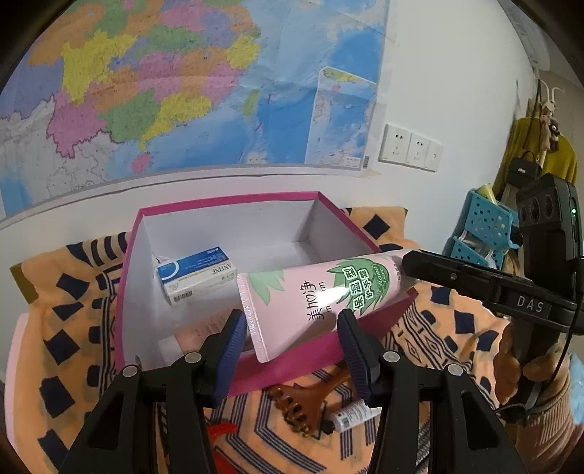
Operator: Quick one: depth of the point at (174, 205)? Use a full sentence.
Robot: The camera is separated from the point at (174, 205) by 28.4 cm.
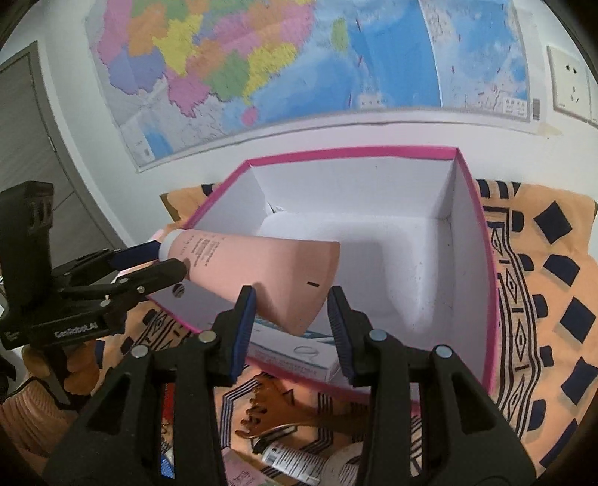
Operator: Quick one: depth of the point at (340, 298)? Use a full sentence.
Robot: The camera is separated from the point at (340, 298) by 10.6 cm.
